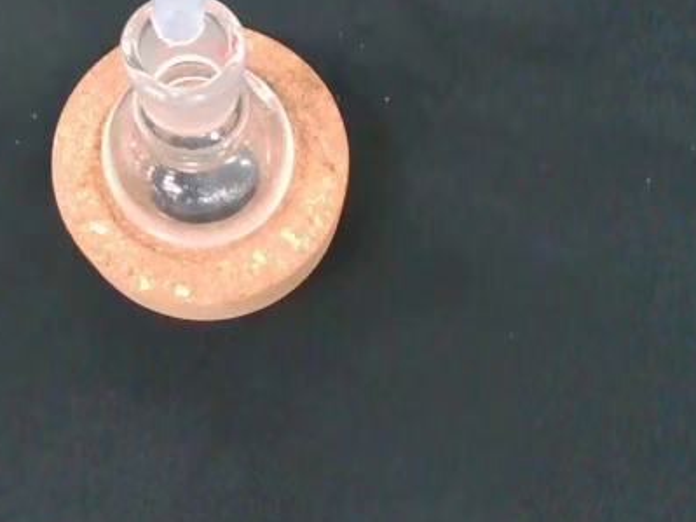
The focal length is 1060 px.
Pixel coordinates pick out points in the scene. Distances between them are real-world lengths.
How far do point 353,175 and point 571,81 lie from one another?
0.236 ft

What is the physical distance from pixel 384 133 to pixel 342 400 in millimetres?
79

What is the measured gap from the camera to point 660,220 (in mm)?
312

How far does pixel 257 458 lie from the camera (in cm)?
28.9

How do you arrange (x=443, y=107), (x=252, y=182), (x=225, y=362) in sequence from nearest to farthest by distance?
(x=252, y=182)
(x=225, y=362)
(x=443, y=107)

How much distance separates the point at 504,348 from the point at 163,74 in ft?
0.42

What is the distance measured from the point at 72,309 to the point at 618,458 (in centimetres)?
15.5

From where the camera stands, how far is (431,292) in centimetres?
30.3

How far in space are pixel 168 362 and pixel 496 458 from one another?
93 mm

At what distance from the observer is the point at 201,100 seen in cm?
23.0

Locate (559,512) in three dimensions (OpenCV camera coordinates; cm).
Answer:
(5.6, 6.7, 29.3)

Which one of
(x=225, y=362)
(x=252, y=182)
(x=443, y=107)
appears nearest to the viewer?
(x=252, y=182)

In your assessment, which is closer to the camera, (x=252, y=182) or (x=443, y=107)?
(x=252, y=182)

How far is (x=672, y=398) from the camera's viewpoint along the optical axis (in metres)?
0.30

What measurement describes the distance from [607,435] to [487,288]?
0.05 meters

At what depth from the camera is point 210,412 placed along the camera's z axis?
291 mm

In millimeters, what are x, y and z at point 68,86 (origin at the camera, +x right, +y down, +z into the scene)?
(-82, -51, 308)

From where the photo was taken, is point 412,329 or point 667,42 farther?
point 667,42

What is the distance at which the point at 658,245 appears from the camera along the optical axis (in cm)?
31.1

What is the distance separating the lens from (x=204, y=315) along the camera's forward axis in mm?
286

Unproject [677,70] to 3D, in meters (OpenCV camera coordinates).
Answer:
(0.098, -0.057, 0.323)

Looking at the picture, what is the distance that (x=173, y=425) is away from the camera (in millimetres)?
290

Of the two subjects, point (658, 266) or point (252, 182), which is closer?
point (252, 182)
